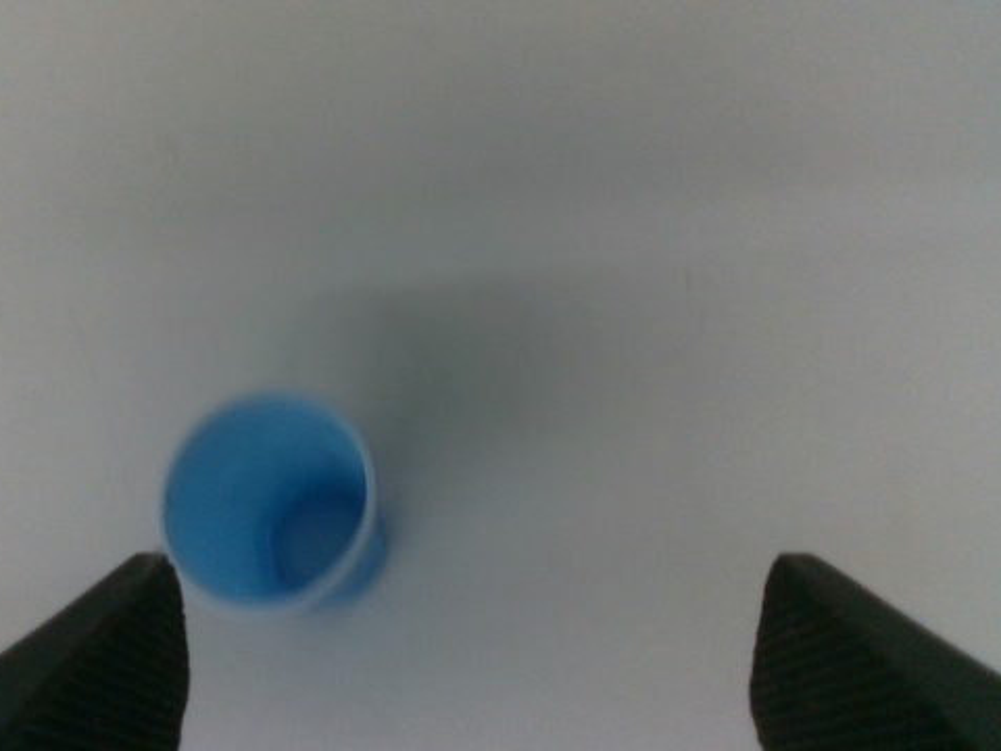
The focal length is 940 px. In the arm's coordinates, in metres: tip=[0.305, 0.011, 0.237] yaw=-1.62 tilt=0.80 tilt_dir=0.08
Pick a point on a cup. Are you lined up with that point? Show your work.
Cup: at (274, 530)
Spot straight below the gripper: below the picture
Gap right in the picture ~ -0.095 m
Gap up in the picture ~ 0.083 m
Picture right, in the arm's axes = (cos(yaw), sin(yaw)) = (cos(-1.62), sin(-1.62)) = (-0.049, -0.999)
Picture up, in the arm's axes = (-sin(yaw), cos(yaw)) = (0.999, -0.049)
Move = gap right * picture right + gap up * picture up = -0.095 * (-0.049, -0.999) + 0.083 * (0.999, -0.049) = (0.088, 0.091) m
New position = tip + move = (0.305, 0.011) + (0.088, 0.091) = (0.393, 0.102) m
Length of the move = sqrt(0.088**2 + 0.091**2) = 0.127 m
Lined up (within 0.02 m)? 0.127 >= 0.02, so no
